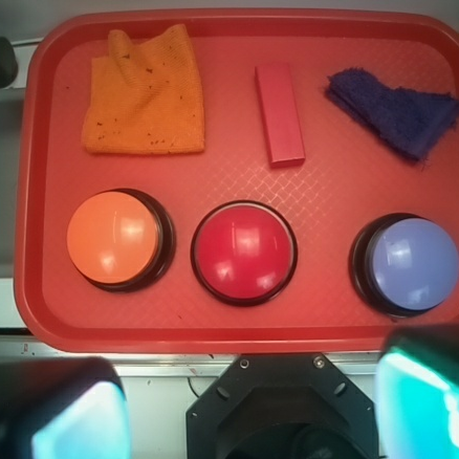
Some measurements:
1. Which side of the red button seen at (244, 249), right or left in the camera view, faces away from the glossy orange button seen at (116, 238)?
Right.
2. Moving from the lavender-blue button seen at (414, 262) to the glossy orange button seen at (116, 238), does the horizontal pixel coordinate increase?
No.
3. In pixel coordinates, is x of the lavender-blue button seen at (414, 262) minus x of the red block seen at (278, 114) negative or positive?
Positive.
